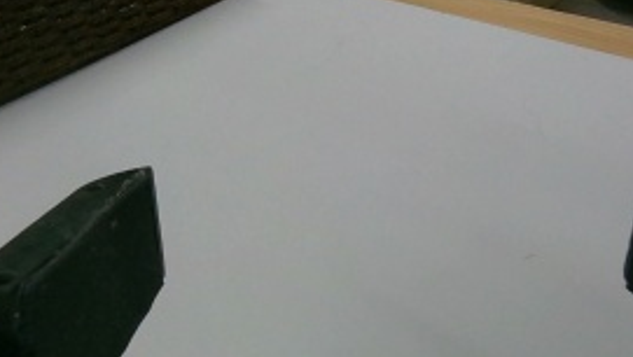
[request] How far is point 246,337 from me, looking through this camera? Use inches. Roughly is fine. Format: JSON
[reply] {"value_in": 10}
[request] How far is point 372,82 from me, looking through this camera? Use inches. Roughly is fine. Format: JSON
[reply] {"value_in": 15}
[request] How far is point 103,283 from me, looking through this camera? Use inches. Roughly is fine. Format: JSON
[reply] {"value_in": 3}
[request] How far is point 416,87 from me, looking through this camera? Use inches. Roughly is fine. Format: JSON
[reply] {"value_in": 15}
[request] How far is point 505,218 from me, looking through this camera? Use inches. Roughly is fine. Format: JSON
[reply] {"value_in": 11}
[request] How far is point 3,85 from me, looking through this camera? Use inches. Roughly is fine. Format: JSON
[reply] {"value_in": 17}
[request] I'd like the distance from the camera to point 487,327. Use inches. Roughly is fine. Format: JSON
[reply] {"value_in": 9}
